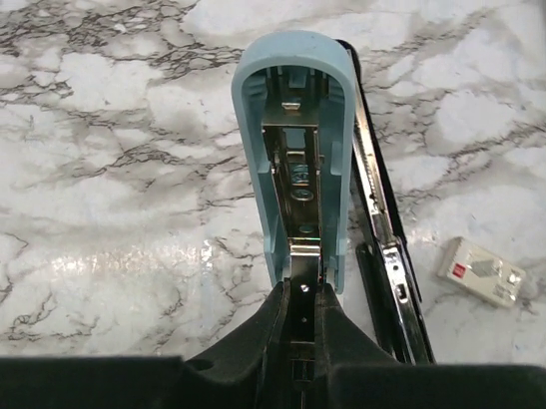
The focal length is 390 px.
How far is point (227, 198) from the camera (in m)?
0.267
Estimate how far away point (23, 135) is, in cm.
25.1
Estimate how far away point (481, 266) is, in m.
0.271
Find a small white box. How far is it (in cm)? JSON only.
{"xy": [469, 266], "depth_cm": 27.0}
